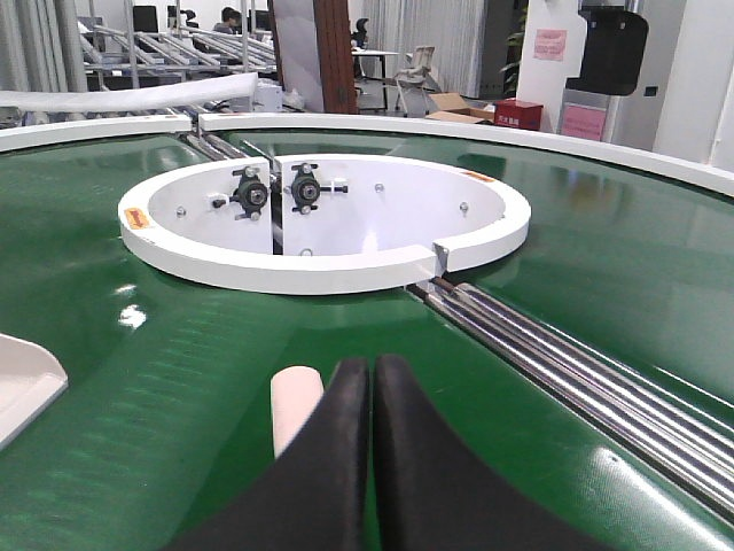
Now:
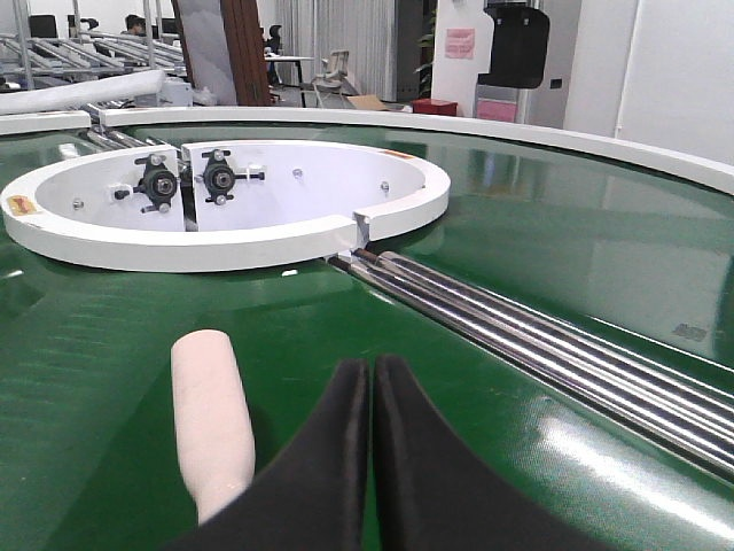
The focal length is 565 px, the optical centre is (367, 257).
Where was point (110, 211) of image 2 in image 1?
[208, 218]
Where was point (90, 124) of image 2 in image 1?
[190, 128]
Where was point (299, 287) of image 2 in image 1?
[379, 314]
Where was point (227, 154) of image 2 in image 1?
[314, 167]
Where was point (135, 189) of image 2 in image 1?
[231, 199]
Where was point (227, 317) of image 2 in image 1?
[313, 341]
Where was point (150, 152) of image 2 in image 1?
[246, 164]
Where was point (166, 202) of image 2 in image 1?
[257, 211]
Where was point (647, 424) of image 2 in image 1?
[715, 495]
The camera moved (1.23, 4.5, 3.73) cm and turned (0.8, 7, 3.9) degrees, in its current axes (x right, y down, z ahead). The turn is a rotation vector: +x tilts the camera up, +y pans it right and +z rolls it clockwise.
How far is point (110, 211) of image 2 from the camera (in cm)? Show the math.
Same point in image 1: (208, 218)
Lens distortion: small
Corrected for the turn = (208, 218) rotated by (-0.8, -7, -3.9) degrees = (128, 238)
Disparity in y = 238 - 211 = 27 px
Pixels from centre = 238 - 257 = -19 px
Depth = (focal length * move down - pixels from centre * move ahead) / disparity = (565 * 4.5 - (-19) * 3.73) / 27 = (2542.5 - (-70.87)) / 27 = 2613.37 / 27 = 96.8 cm
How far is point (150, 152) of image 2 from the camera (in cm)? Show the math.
Same point in image 1: (246, 164)
Lens distortion: small
Corrected for the turn = (246, 164) rotated by (-0.8, -7, -3.9) degrees = (166, 180)
Disparity in y = 180 - 152 = 28 px
Pixels from centre = 180 - 257 = -77 px
Depth = (focal length * move down - pixels from centre * move ahead) / disparity = (565 * 4.5 - (-77) * 3.73) / 28 = (2542.5 - (-287.21)) / 28 = 2829.71 / 28 = 101.1 cm
